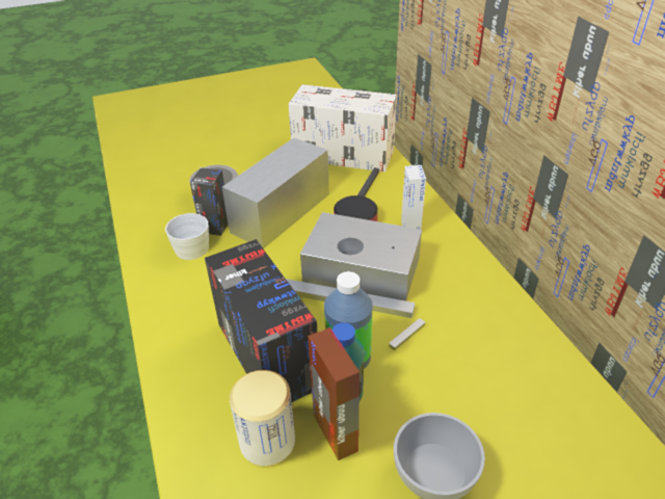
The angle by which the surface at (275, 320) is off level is 0°.
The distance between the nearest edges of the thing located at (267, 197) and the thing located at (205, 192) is 13 mm.
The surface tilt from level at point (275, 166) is 0°.
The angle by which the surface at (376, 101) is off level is 0°.
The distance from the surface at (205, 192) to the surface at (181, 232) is 97 mm.
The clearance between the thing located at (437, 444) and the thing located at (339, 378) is 46 mm.
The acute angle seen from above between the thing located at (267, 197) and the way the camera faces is 37°.
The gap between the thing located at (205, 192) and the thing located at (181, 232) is 9 mm.
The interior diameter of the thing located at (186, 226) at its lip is 73 mm.
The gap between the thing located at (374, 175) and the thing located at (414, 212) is 98 mm.
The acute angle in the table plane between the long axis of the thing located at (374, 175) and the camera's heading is 23°.
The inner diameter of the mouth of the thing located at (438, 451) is 103 mm.
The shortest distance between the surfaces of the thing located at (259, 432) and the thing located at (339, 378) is 35 mm.
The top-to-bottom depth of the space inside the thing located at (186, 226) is 48 mm.
